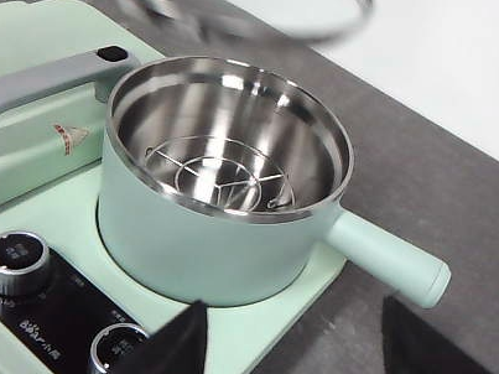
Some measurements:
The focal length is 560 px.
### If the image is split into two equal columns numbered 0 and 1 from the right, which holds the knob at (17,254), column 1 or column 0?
column 1

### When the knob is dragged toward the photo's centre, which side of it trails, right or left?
left

